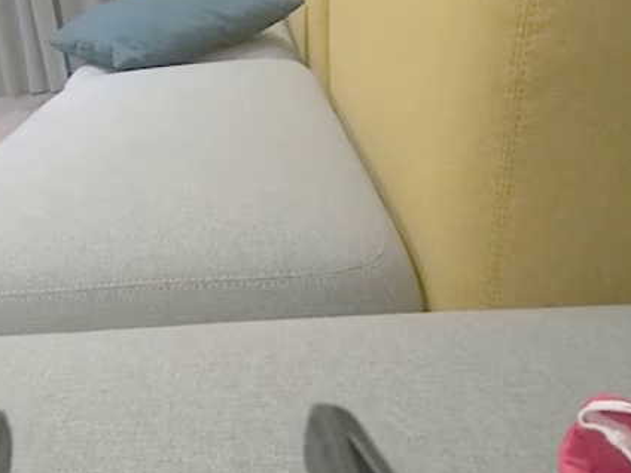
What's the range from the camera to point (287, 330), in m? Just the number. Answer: 0.466
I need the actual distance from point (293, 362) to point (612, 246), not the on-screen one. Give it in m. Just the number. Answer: 0.285
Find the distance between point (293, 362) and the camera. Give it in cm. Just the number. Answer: 41.6
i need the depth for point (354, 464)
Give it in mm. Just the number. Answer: 95
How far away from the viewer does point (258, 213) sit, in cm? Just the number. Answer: 72.4
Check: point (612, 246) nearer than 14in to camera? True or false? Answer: false
